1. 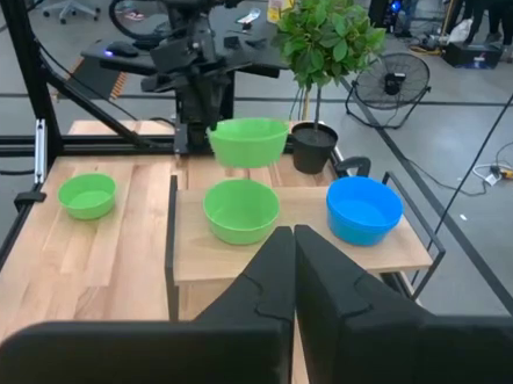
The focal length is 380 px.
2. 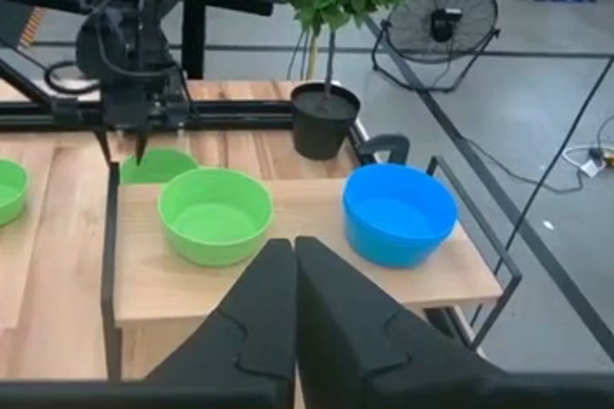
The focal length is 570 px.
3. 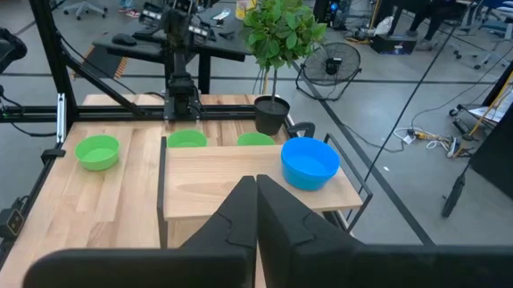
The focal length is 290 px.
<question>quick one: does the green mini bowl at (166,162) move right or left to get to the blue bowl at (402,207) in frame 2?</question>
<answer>right</answer>
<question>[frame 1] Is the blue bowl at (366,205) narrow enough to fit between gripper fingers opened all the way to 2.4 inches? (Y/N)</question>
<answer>N</answer>
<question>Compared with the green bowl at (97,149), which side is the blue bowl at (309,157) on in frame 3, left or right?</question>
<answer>right</answer>
